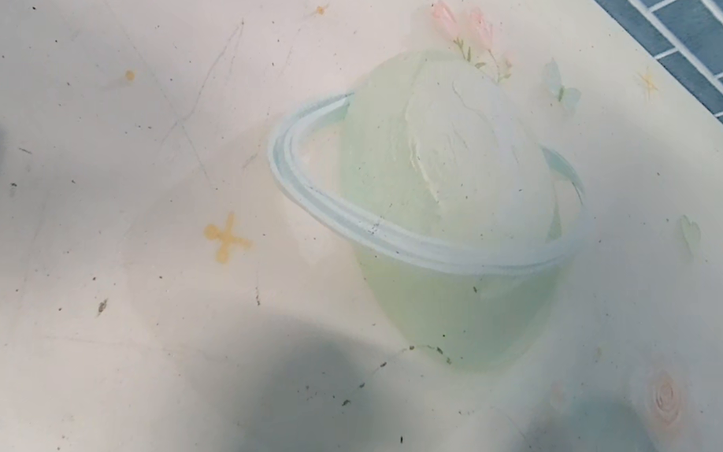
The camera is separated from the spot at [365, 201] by 298 mm.
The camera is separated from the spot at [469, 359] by 325 mm.
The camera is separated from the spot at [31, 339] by 185 mm.
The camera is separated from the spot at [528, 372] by 355 mm.
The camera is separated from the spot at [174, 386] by 215 mm.
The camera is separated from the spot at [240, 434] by 230 mm.
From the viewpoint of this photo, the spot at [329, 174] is 286 mm away.
